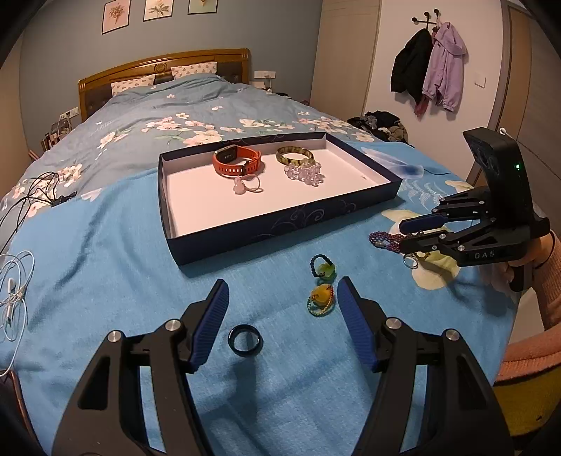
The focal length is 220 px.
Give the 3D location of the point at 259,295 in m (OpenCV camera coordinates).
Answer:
(-0.018, 0.052, 0.158)

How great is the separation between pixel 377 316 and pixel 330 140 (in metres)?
0.363

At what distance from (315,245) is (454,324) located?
0.163m

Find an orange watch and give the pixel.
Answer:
(237,162)

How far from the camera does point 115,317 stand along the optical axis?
119 millimetres

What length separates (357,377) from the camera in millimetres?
113

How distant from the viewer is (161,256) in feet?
0.567

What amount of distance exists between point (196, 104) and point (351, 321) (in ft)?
4.479

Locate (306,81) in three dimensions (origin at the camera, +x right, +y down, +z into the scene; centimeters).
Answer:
(30.1, -180.1, 224.5)

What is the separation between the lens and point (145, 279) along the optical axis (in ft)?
0.500

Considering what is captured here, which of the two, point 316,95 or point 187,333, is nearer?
point 187,333

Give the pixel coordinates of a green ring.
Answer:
(322, 267)

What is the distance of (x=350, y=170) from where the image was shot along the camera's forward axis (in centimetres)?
33.4

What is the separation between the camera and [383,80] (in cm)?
145.6

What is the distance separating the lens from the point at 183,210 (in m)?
0.222

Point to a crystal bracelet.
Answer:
(304, 173)

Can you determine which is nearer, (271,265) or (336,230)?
(271,265)

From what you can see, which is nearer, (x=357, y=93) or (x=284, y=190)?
(x=284, y=190)

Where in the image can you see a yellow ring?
(319, 299)

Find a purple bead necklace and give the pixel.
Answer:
[383,240]

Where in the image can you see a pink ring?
(248, 188)

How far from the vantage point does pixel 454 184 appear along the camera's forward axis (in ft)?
1.238

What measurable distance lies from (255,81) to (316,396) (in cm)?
257.3
